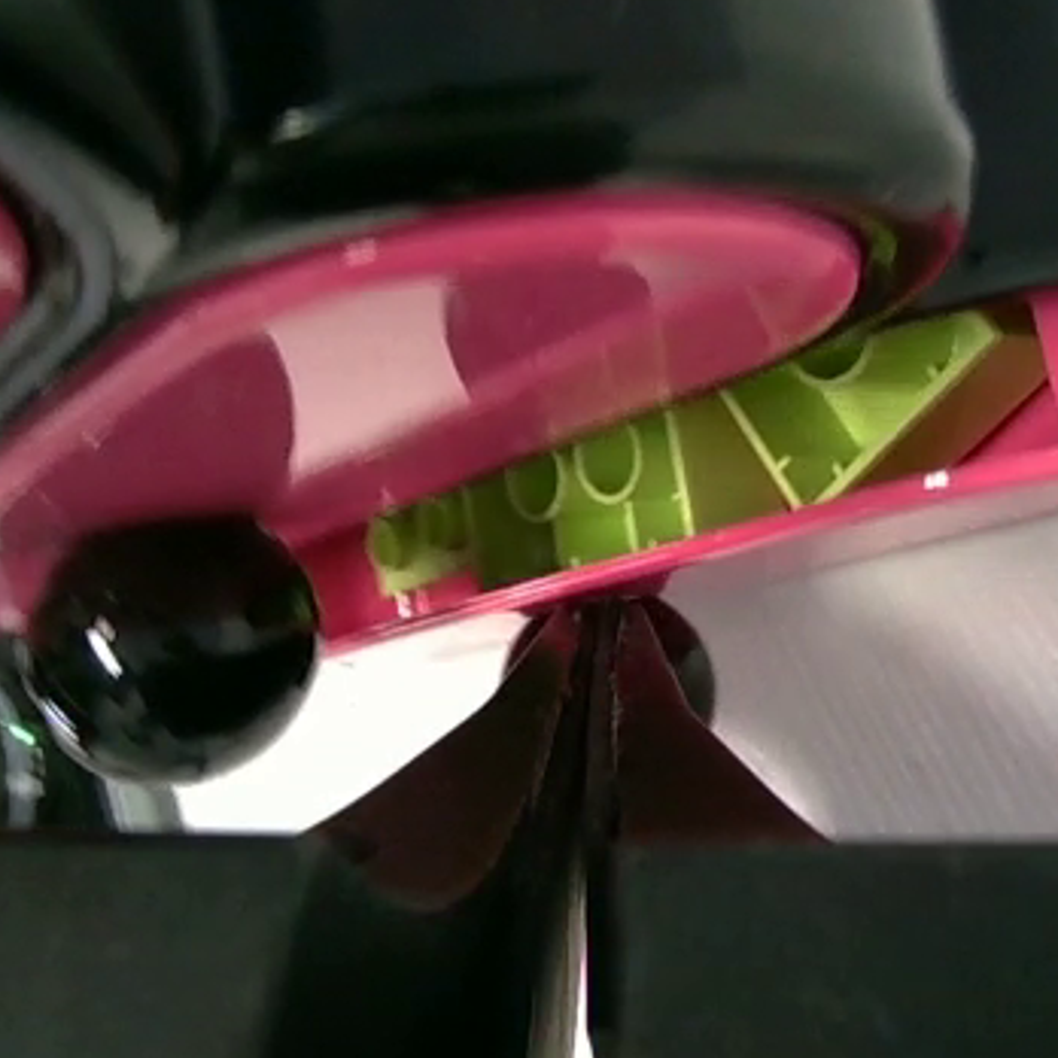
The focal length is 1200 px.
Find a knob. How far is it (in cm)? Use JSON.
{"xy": [171, 639], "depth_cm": 11.7}
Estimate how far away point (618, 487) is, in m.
0.139
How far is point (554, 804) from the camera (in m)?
0.086
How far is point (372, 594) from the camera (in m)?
0.168
